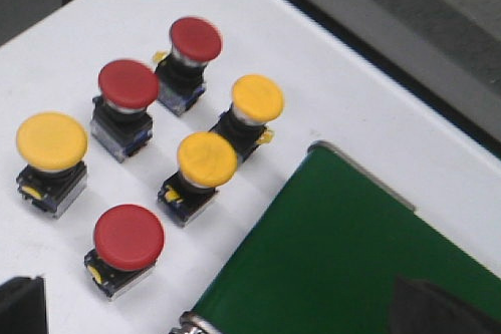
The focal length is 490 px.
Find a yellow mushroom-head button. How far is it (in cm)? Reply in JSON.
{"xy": [257, 96], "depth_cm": 33.4}
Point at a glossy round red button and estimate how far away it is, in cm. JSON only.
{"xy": [195, 36], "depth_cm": 34.0}
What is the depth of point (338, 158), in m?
0.34
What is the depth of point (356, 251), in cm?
31.1
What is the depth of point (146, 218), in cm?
27.2
